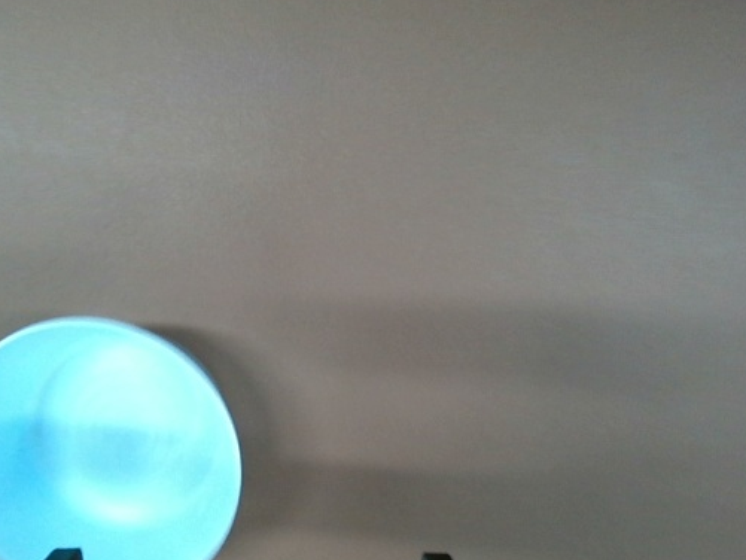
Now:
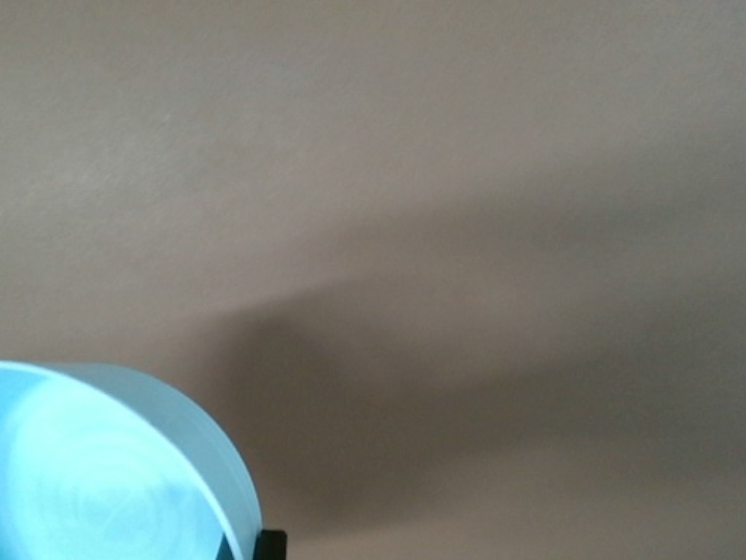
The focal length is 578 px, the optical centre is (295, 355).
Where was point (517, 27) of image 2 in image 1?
[41, 161]
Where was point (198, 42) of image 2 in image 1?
out of view
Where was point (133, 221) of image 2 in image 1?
out of view
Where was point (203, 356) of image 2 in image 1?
out of view
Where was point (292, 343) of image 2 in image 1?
out of view
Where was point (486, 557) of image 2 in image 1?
out of view
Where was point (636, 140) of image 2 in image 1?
[120, 293]
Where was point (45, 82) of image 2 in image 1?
out of view
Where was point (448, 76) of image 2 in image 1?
out of view
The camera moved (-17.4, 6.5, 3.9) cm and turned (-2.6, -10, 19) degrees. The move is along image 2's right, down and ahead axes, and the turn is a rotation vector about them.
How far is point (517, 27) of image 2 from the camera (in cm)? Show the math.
Match in image 1: (41, 161)
Lens distortion: small
With the camera's turn undone = (41, 161) rotated by (2.6, 10, -19) degrees = (100, 219)
Shift in x = 100 - 517 = -417 px
Pixels from centre = 100 - 295 = -195 px
Depth = (focal length * move right - pixels from centre * move ahead) / shift = (578 * (-17.4) - (-195) * 3.9) / (-417) = (-10057.2 - (-760.5)) / (-417) = -9296.7 / (-417) = 22.3 cm
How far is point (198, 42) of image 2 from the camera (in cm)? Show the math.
Match in image 1: out of view, so can't triangulate
Depth ≈ 23.6 cm
